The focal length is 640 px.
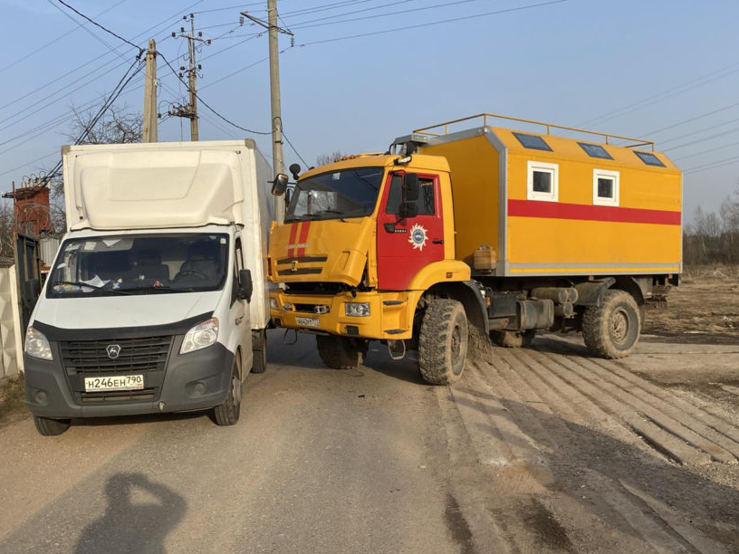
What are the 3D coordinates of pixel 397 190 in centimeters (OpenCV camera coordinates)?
(35, -110, 815)

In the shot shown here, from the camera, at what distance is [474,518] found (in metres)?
4.43

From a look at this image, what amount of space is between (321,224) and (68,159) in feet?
10.6

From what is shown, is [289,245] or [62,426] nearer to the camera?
[62,426]

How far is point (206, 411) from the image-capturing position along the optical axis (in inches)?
278

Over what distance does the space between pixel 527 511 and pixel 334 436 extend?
240cm

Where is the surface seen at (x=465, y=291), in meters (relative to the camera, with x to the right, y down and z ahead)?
(1.37, 0.20, 9.13)

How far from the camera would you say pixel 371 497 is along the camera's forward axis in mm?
4830

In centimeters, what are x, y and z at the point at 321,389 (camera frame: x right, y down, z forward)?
(-65, 152, 862)

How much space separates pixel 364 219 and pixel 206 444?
10.7 feet

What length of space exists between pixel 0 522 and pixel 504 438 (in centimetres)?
436

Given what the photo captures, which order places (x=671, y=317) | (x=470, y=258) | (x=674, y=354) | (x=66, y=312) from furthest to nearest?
(x=671, y=317) → (x=674, y=354) → (x=470, y=258) → (x=66, y=312)

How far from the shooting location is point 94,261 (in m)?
7.04

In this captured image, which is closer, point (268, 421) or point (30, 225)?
point (268, 421)

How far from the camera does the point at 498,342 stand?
12259mm

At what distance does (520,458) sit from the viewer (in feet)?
18.8

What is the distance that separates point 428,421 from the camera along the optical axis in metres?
7.08

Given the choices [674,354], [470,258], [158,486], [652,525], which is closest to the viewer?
[652,525]

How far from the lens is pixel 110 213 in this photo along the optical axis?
24.6 feet

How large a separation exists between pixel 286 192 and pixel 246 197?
1249 mm

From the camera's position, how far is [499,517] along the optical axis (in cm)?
444

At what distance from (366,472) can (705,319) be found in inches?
609

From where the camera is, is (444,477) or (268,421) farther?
(268,421)
